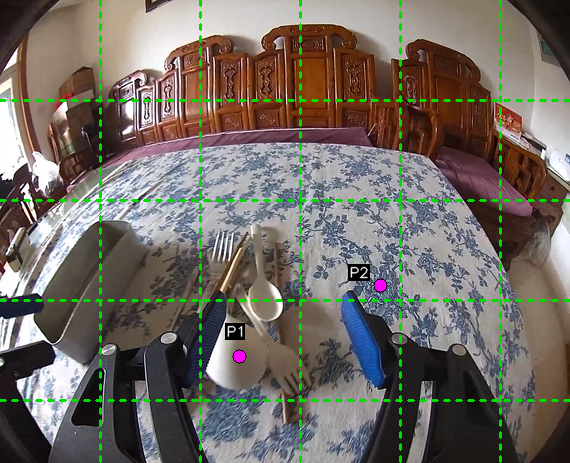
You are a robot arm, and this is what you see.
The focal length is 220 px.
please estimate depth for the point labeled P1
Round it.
15 centimetres
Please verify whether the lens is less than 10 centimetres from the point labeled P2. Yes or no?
no
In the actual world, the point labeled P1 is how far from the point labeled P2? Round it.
16 centimetres
